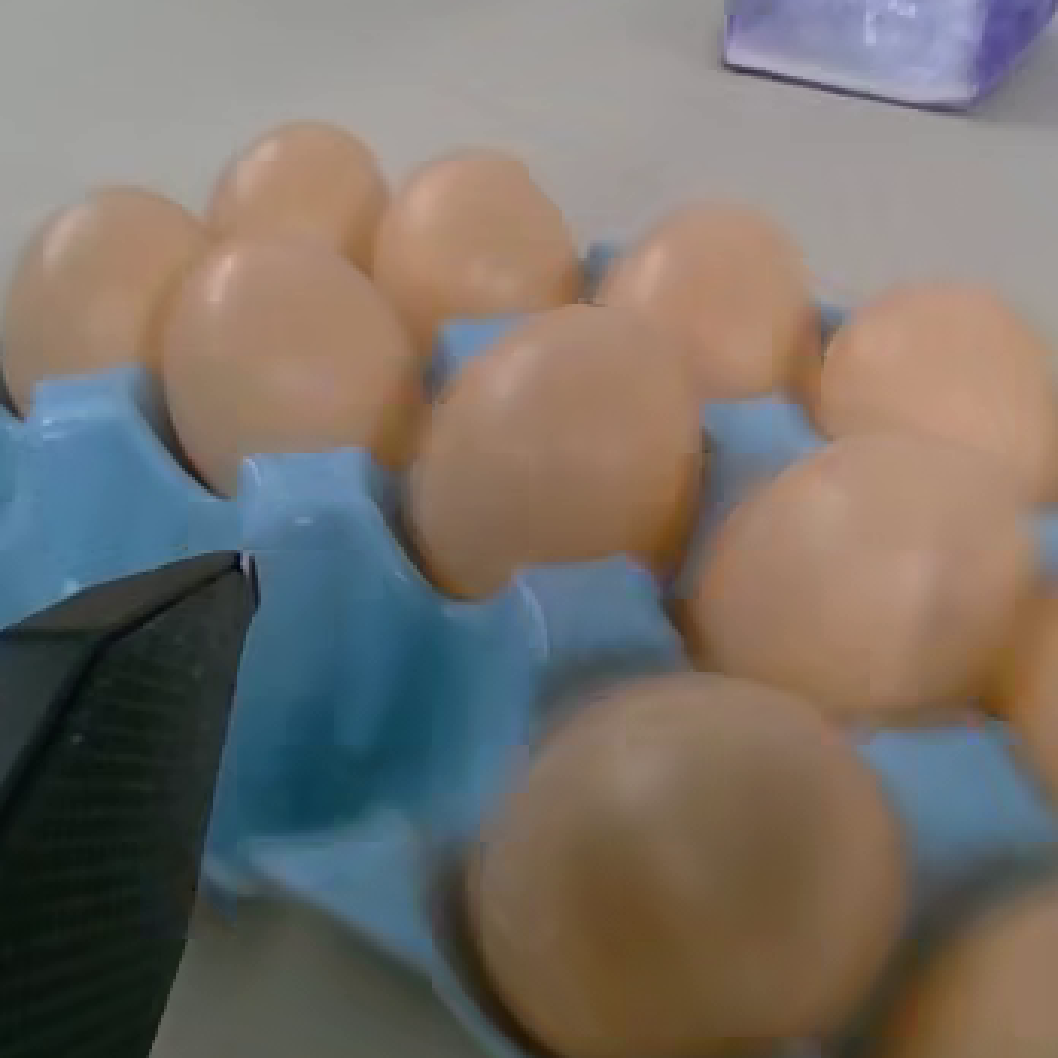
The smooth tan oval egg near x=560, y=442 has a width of 41 millimeters.
